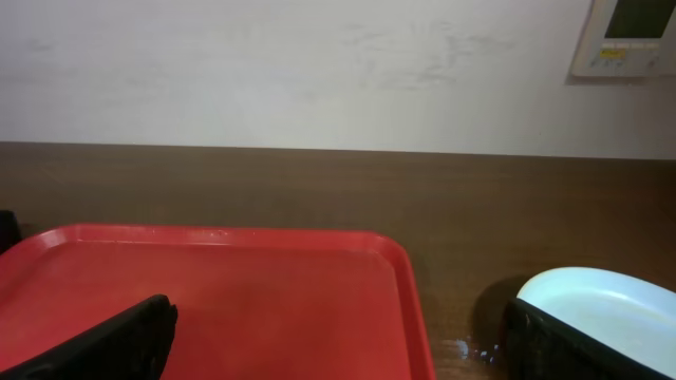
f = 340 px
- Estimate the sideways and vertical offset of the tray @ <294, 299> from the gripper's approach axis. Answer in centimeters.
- The sideways and vertical offset from the gripper's axis to the tray @ <294, 299> is 4 cm to the left and 15 cm down.
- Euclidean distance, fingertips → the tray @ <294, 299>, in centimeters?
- About 23 cm from the tray @ <294, 299>.
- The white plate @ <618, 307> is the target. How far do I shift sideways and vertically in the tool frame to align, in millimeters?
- It's 242 mm to the right and 143 mm down.
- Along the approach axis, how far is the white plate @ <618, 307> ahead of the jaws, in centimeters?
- Something like 15 cm.
